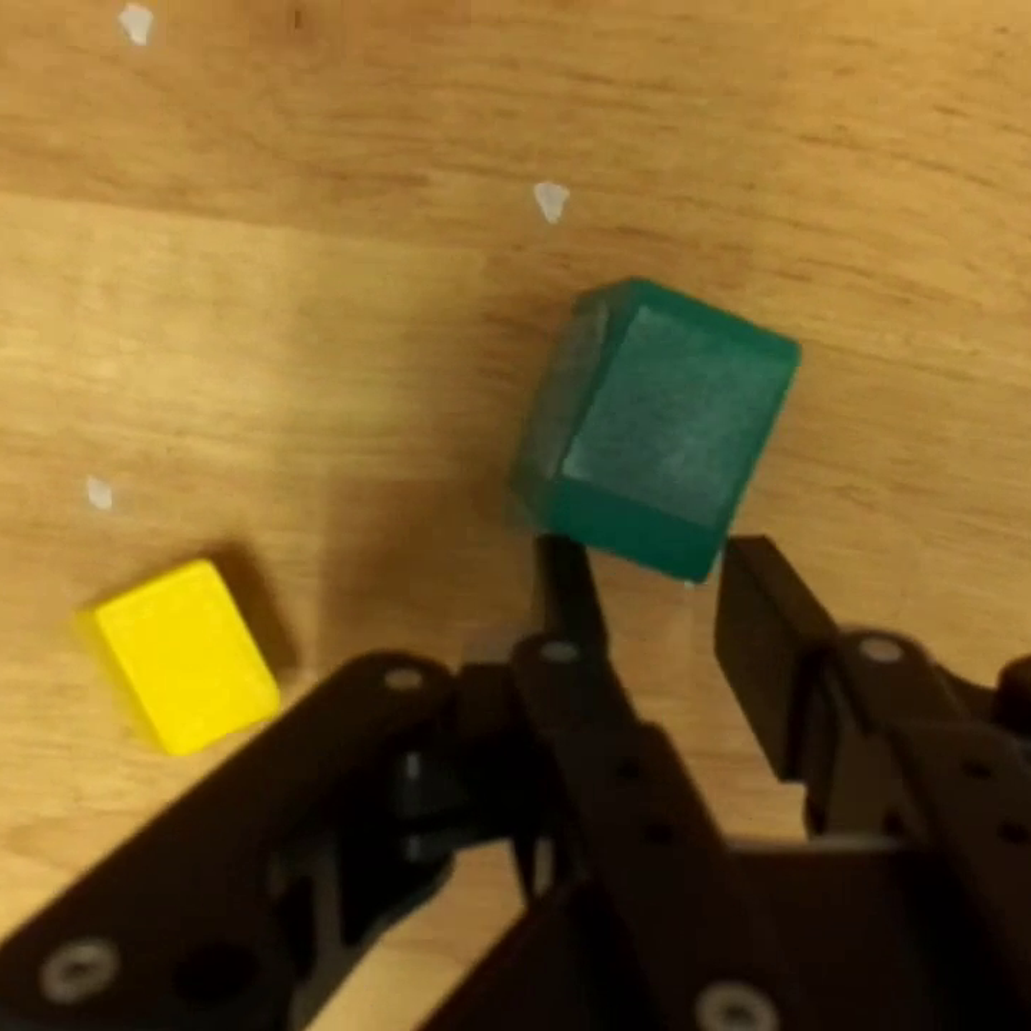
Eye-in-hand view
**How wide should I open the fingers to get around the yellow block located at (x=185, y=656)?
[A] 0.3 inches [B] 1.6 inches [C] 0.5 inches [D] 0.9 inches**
[D]

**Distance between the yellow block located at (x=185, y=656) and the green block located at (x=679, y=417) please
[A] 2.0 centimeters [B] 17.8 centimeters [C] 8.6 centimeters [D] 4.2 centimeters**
[C]

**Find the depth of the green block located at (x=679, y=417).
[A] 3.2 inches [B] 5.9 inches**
[B]

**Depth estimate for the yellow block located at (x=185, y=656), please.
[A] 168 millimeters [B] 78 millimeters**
[A]

